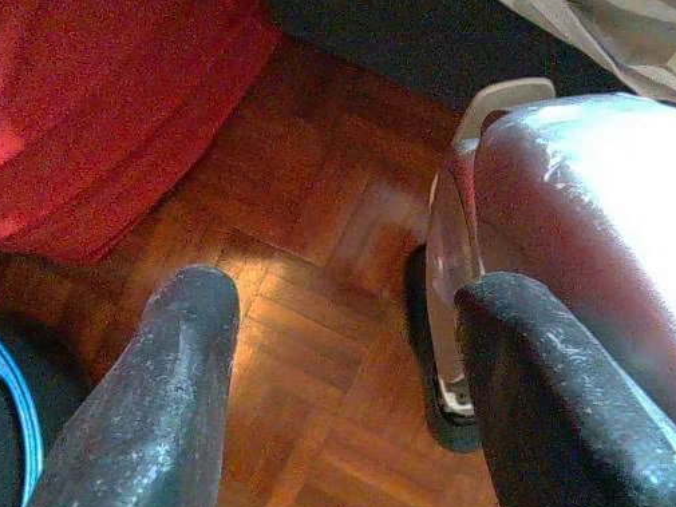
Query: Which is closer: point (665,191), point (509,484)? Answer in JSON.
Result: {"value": "point (509,484)"}
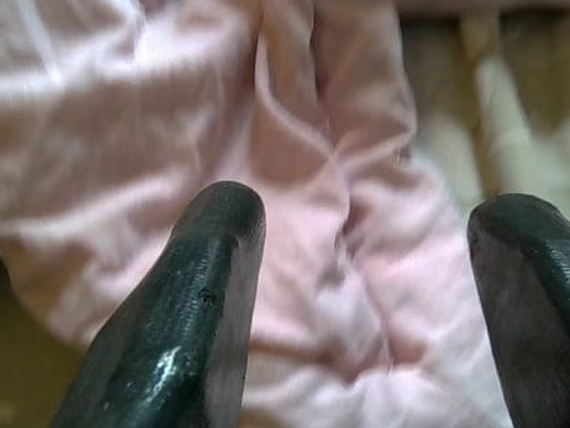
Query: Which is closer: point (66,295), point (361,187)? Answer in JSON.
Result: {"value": "point (66,295)"}
